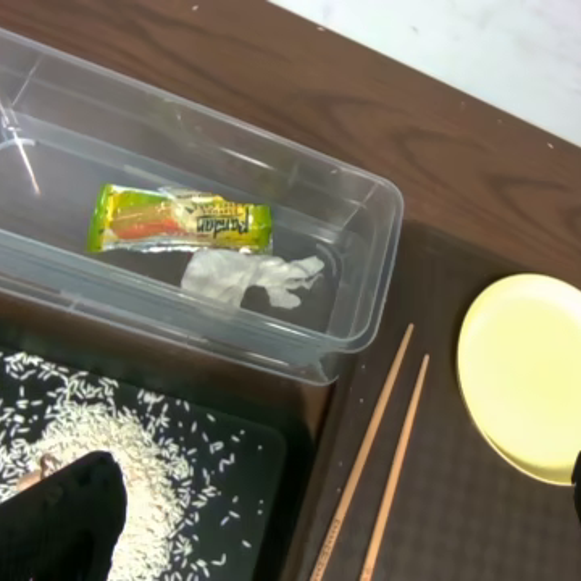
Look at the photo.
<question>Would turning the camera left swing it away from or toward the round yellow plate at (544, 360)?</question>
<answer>away from</answer>
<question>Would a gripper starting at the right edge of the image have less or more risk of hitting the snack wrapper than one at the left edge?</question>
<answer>less</answer>
